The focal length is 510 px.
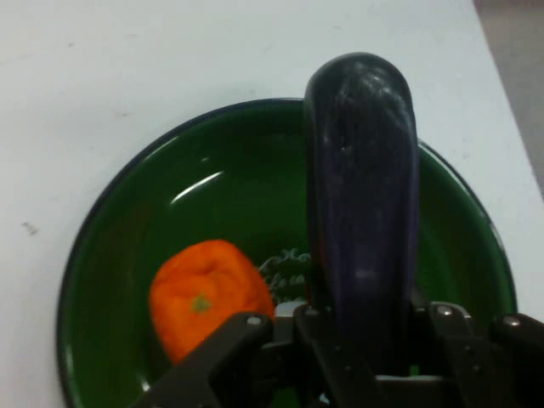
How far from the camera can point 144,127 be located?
0.32 m

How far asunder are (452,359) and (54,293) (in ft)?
0.78

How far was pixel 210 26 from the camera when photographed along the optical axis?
0.34 meters

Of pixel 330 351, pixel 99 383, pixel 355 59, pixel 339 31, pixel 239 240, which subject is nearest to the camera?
pixel 330 351

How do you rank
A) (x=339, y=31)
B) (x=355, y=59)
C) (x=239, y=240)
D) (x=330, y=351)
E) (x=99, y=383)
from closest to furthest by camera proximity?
(x=330, y=351), (x=355, y=59), (x=99, y=383), (x=239, y=240), (x=339, y=31)

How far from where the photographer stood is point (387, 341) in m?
0.15

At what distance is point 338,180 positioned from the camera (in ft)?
0.49

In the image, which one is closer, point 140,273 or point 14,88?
point 140,273

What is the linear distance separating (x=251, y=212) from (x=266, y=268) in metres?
0.03

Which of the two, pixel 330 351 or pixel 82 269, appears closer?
pixel 330 351

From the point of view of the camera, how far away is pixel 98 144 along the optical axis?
31.3 cm

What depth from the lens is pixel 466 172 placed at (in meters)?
0.31

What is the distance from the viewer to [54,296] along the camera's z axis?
285 millimetres

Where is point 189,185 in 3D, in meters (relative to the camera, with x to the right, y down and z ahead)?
(-0.047, -0.010, 0.294)

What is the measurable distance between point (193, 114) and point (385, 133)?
19.2cm

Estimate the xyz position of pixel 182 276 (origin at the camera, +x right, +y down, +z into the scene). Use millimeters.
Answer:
(-42, 34, 237)

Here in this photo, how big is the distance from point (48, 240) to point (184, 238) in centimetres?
7.8

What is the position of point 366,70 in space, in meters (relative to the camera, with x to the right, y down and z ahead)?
(0.027, -0.039, 0.149)

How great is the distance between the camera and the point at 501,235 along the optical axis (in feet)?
0.96

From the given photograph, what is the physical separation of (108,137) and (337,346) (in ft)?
0.79

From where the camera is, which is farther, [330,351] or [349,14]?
[349,14]

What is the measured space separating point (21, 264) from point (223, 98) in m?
0.15

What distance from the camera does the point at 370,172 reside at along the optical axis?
0.15 m
